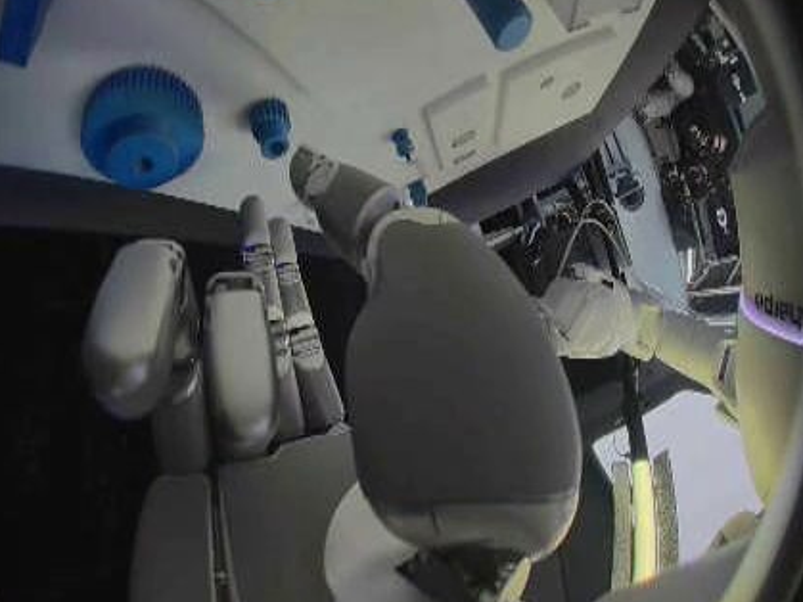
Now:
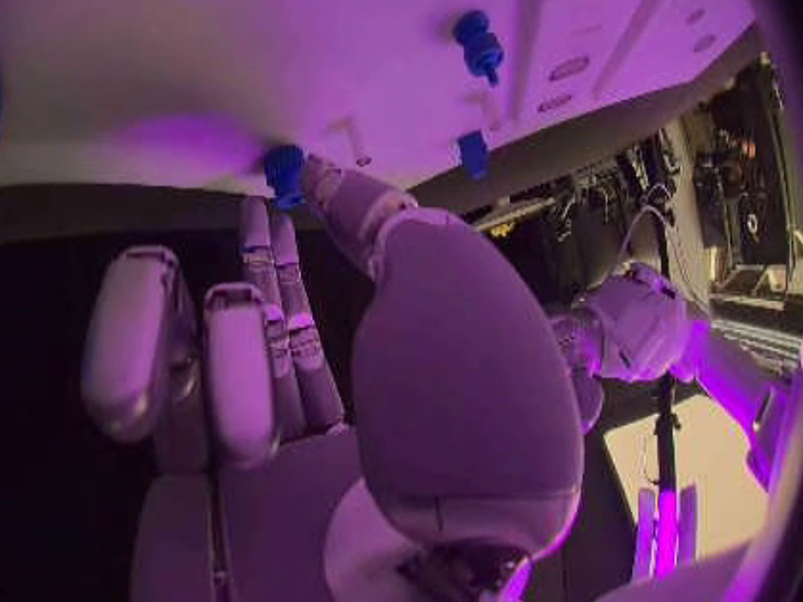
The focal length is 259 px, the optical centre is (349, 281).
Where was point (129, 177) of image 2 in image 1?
[221, 207]
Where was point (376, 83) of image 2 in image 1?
[353, 165]
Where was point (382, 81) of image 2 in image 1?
[356, 164]
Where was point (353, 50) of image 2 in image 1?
[342, 153]
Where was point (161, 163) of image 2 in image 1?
[241, 202]
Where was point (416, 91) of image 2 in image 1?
[374, 166]
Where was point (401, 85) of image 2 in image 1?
[366, 164]
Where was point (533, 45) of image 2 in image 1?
[434, 134]
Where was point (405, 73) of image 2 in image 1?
[367, 159]
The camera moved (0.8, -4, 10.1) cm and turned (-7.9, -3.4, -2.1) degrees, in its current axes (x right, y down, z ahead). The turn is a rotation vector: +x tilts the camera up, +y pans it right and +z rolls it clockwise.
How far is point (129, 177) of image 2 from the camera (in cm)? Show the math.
Match in image 1: (221, 207)
Lens distortion: too large to triangulate
Depth ~ 8.6 cm
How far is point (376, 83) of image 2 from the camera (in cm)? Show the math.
Match in image 1: (353, 165)
Lens distortion: too large to triangulate
Depth ~ 9.6 cm
